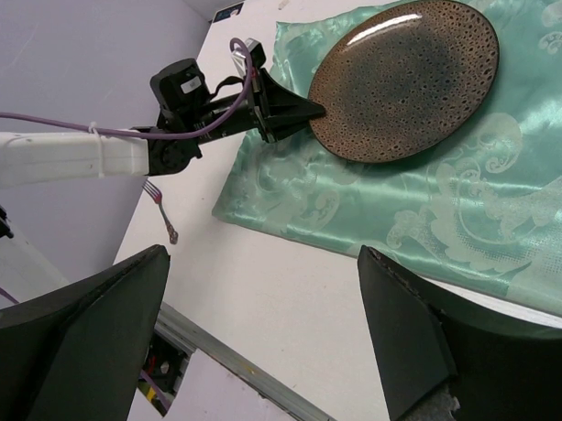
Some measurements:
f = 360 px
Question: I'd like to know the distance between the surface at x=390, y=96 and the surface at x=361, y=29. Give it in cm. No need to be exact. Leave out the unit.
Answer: 13

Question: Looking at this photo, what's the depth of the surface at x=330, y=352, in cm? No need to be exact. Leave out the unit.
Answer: 43

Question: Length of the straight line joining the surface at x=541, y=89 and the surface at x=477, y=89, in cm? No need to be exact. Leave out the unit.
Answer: 6

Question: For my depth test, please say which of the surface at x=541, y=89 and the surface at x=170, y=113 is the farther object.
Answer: surface at x=170, y=113

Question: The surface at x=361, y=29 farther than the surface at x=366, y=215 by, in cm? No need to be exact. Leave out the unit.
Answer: 8

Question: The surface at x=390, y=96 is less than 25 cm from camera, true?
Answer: No

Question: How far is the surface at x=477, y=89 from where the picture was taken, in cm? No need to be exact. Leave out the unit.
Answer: 40

